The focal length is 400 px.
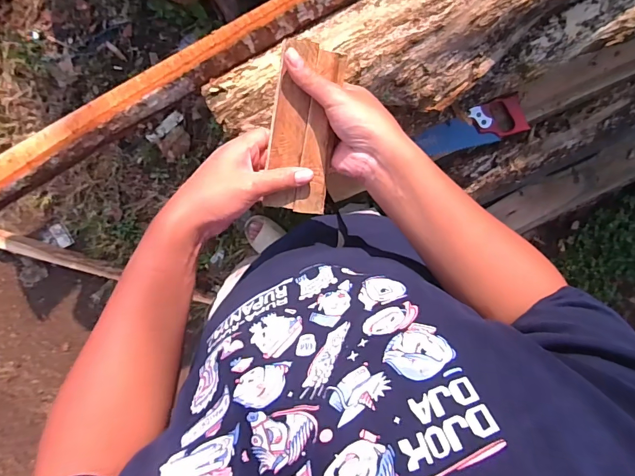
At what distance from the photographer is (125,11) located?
4.421 ft

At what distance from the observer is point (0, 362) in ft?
5.868

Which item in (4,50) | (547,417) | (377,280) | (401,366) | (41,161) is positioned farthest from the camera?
(4,50)

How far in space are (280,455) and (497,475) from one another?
124 millimetres

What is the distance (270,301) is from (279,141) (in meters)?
0.166

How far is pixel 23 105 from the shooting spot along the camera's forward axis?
1491mm

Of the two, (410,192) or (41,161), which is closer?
(410,192)

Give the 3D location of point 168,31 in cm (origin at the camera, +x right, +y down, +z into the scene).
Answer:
(-48.0, -68.9, 136.7)

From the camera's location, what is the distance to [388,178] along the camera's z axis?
0.388 meters

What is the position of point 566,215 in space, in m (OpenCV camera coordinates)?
(0.893, -0.081, 1.331)

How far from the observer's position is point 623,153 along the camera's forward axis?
3.485ft

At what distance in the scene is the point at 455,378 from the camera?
23.0 cm

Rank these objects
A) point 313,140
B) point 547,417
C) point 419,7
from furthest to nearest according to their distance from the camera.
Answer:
point 419,7, point 313,140, point 547,417

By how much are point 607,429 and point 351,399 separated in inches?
5.45

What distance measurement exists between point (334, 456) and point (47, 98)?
1.651m

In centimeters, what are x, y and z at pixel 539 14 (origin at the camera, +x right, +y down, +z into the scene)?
(35.7, -36.0, 58.3)

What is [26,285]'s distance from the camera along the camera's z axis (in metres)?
1.667

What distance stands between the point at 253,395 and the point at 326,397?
0.184ft

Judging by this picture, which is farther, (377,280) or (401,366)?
(377,280)

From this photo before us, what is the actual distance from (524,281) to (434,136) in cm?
57.9

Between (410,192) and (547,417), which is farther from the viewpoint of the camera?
(410,192)

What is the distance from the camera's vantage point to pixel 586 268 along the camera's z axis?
1.349 metres

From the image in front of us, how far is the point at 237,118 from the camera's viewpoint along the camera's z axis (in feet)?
2.007
